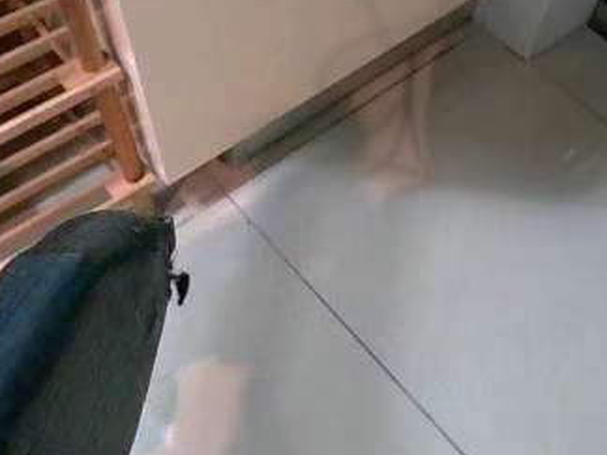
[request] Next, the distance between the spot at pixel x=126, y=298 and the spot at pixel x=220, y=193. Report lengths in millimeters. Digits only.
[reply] 843
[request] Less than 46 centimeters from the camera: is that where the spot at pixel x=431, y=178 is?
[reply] no
